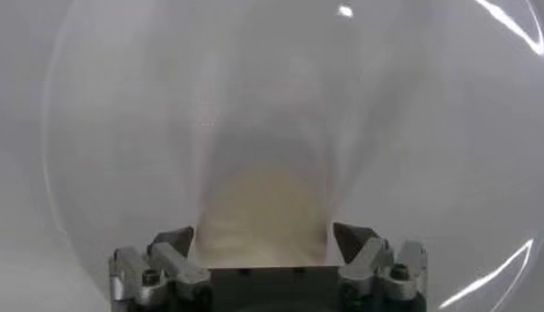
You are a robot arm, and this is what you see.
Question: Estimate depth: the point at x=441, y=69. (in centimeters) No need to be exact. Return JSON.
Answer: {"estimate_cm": 26}

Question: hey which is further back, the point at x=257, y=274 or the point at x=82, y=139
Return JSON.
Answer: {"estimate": "point at x=82, y=139"}

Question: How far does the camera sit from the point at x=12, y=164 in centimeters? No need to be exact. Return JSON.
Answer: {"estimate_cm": 24}

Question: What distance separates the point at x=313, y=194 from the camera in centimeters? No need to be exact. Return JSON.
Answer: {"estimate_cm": 26}

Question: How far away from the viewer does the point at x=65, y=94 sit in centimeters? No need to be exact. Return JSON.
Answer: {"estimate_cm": 23}

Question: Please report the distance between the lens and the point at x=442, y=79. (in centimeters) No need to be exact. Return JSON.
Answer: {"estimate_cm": 26}

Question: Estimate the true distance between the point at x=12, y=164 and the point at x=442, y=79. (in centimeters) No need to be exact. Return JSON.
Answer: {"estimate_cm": 29}

